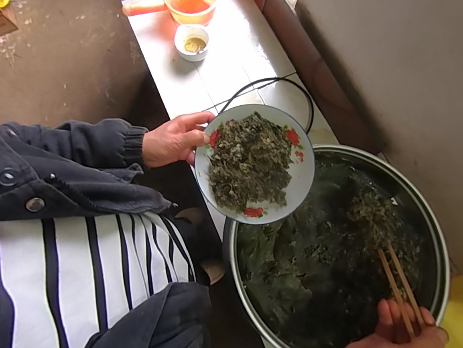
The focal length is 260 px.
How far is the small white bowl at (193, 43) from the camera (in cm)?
84.0
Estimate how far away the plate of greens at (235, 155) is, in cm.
40.1
